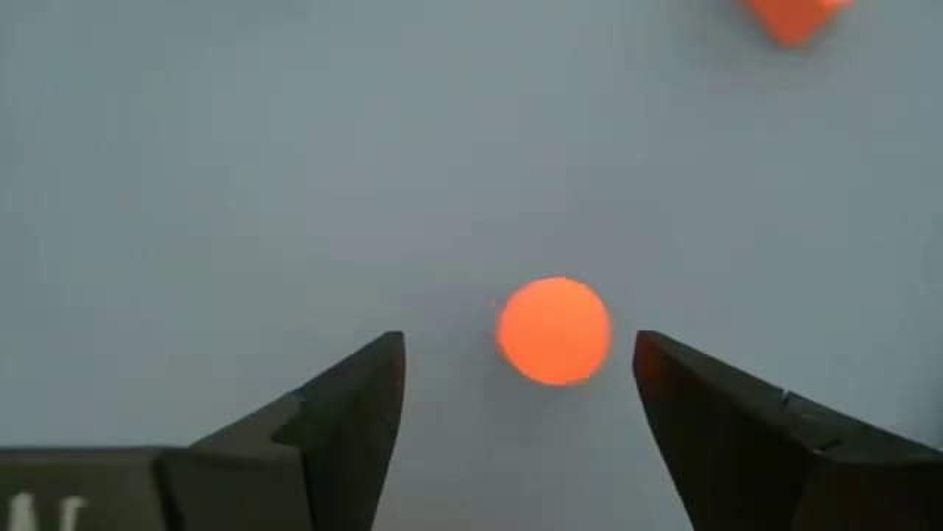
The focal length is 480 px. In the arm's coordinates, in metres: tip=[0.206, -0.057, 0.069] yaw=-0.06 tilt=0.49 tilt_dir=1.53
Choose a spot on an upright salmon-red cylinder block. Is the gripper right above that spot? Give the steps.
Upright salmon-red cylinder block: pixel (553, 331)
Spot straight below the gripper: (514, 345)
Gap right in the image ≈ 0.011 m
Gap up in the image ≈ 0.005 m
Image right, in the arm's axes = (cos(yaw), sin(yaw)) = (cos(-0.06), sin(-0.06)) = (0.998, -0.060)
Image up, in the arm's axes = (-sin(yaw), cos(yaw)) = (0.060, 0.998)
Move = gap right · image right + gap up · image up = 0.011 · (0.998, -0.060) + 0.005 · (0.060, 0.998) = (0.011, 0.004) m
Target = tip + move = (0.206, -0.057) + (0.011, 0.004) = (0.217, -0.053) m
Length of the move = √(0.011² + 0.004²) = 0.012 m
Lined up (within 0.02 m)? 0.012 < 0.02, so yes
